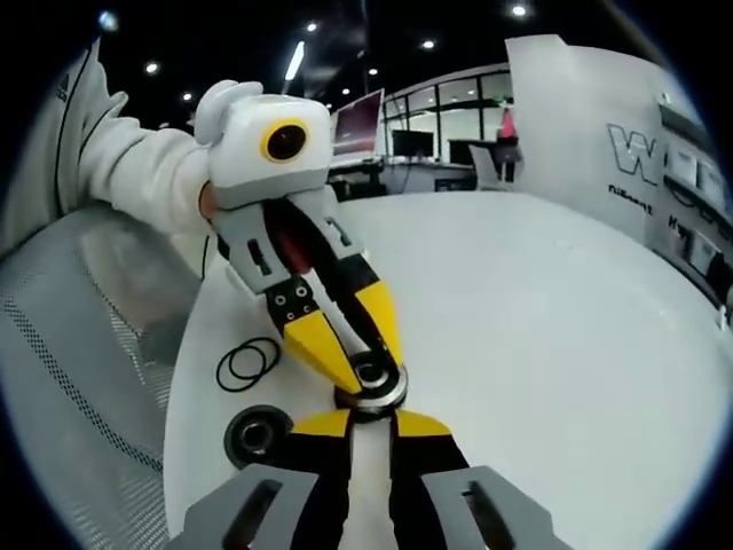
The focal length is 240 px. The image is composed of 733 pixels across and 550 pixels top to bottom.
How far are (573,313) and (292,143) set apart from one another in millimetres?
286

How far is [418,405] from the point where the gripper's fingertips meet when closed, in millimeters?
26

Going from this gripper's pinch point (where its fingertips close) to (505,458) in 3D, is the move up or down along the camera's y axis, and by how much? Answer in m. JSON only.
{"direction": "down", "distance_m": 0.029}

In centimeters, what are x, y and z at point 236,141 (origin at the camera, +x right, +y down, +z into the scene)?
(-6.6, -7.4, 8.9)

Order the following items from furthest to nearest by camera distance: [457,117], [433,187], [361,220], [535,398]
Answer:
1. [457,117]
2. [433,187]
3. [361,220]
4. [535,398]

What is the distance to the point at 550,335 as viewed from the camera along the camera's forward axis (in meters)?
0.17

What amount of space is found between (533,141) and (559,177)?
16.21 inches

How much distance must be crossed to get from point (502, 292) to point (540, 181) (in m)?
2.20

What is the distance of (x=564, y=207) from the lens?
2.322ft

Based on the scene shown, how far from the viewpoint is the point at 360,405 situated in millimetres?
116

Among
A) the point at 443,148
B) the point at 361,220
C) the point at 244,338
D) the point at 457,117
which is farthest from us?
the point at 443,148

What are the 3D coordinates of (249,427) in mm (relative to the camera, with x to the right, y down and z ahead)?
(-62, 70, 98)

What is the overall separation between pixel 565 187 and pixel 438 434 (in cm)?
226.1

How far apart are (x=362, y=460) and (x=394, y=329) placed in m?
0.07

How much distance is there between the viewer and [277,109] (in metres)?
0.09

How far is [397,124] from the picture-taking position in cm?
394.6

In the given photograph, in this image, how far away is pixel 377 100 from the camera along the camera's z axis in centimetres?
56.9

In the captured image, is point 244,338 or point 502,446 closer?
point 502,446

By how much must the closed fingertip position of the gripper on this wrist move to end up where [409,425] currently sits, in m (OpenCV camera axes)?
(0.012, -0.006, -0.037)

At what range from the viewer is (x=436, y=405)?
0.13 meters

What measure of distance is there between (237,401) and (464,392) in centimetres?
14.8

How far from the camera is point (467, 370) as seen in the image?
15.0 cm

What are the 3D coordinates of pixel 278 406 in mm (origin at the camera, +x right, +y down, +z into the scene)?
(-57, 72, 132)

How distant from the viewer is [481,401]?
0.419ft

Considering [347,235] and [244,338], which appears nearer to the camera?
[347,235]

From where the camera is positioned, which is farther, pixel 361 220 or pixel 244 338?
pixel 361 220

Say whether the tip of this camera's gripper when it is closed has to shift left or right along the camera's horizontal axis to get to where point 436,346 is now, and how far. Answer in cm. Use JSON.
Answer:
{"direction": "right", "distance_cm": 4.6}
